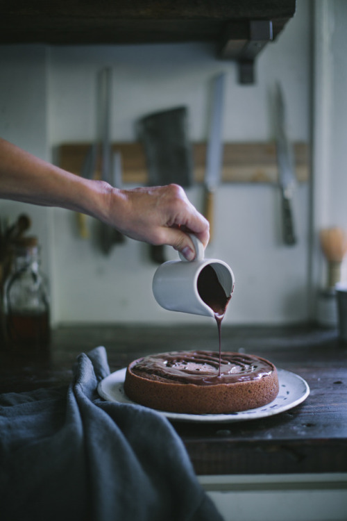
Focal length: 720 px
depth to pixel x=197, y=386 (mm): 885
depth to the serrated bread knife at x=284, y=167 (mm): 1455
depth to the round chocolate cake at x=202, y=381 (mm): 895
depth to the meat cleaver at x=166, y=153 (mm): 1443
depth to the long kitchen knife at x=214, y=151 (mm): 1448
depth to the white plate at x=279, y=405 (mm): 907
